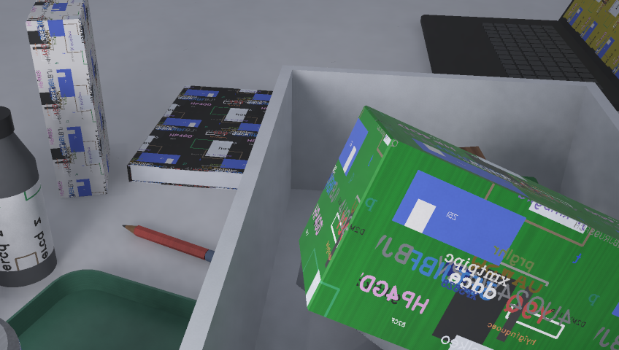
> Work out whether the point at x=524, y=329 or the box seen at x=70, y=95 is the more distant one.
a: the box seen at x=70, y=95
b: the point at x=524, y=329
a: the box seen at x=70, y=95
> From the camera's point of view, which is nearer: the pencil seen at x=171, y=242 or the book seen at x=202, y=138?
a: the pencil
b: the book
a: the pencil
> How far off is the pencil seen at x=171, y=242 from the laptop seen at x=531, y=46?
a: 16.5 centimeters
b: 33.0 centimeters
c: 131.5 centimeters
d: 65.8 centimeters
d: 65.8 centimeters
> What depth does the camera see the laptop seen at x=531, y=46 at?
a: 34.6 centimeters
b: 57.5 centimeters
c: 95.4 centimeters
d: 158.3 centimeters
c: 95.4 centimeters
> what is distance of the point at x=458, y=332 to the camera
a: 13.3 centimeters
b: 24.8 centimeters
b: 24.8 centimeters
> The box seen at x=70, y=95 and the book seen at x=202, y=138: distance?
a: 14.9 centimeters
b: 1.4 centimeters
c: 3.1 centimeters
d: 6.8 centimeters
a: 14.9 centimeters
